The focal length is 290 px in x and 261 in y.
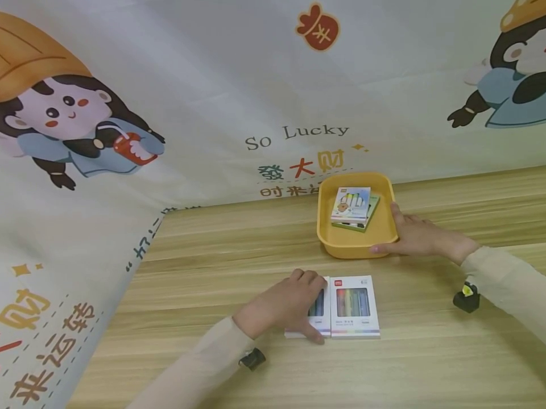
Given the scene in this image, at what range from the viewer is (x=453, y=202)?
63.3 centimetres

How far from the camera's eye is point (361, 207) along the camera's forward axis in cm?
65.9

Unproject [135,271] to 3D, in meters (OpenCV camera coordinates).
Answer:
(-0.321, 0.175, 0.725)

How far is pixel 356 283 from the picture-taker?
1.745 ft

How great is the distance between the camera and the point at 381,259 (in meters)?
0.566

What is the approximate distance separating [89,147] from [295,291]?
0.494 m

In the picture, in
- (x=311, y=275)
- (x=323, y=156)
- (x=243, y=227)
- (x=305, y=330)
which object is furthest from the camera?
(x=243, y=227)

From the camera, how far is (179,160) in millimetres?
677

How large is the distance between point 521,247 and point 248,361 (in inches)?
20.66

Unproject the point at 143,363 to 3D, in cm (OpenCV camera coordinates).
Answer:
(-22.4, 30.8, 53.5)

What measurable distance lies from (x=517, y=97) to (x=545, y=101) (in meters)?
0.056

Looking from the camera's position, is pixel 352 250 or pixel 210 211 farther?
pixel 210 211

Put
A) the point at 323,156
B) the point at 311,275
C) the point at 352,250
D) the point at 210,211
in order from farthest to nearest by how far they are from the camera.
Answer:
the point at 210,211
the point at 323,156
the point at 352,250
the point at 311,275

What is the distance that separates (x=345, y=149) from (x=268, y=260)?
12.58 inches

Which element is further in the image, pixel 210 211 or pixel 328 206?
pixel 210 211

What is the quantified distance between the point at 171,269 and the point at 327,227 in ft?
1.240

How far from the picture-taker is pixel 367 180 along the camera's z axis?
0.685m

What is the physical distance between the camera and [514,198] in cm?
59.5

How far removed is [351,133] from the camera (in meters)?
0.576

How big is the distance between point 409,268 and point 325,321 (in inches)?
7.82

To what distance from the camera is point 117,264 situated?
69.8 cm

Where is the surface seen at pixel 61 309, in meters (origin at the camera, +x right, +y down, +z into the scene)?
(-0.379, 0.210, 0.567)

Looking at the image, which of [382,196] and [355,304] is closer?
[355,304]
